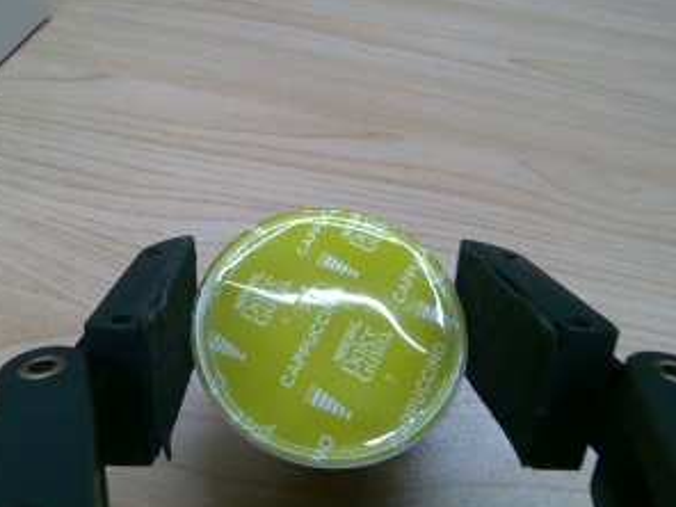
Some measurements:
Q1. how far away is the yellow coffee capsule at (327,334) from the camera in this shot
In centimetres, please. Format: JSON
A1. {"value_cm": 9.0}

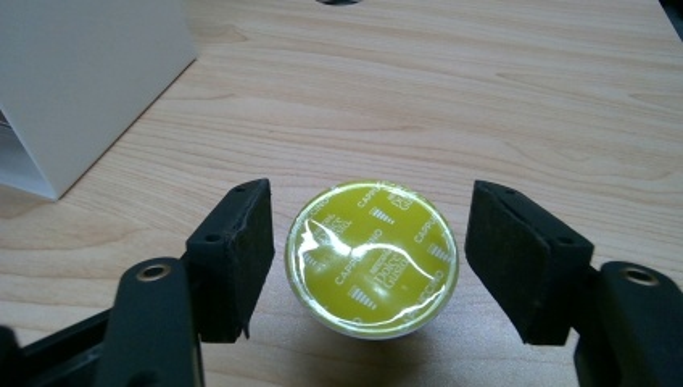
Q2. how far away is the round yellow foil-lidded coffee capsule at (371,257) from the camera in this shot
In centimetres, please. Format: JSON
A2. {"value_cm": 9.1}

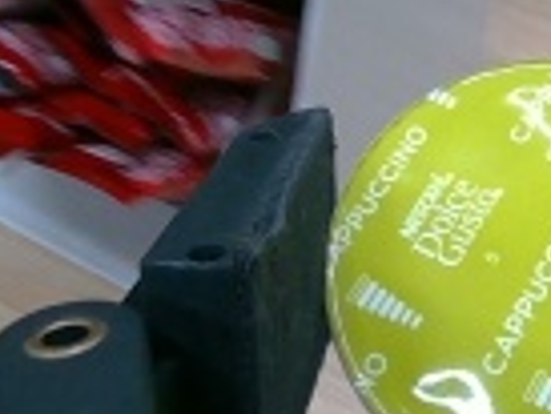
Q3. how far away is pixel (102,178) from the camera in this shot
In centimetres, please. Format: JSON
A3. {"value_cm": 19.2}

